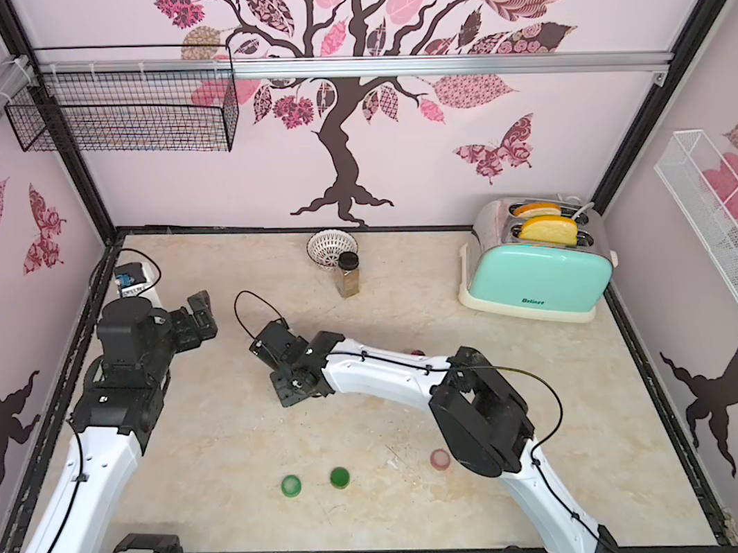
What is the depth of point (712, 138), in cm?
87.5
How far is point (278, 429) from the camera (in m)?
0.92
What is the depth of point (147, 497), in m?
0.84
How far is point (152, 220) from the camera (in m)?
1.30
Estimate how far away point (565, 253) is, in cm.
94.7
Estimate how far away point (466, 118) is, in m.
1.06
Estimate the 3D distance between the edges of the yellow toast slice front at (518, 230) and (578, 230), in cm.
10.7
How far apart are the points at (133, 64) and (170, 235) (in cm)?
43.3
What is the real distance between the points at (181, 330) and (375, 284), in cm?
53.1
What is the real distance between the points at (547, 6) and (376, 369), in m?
0.72
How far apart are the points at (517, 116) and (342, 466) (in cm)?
78.2
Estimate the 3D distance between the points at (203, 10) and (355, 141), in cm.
39.4
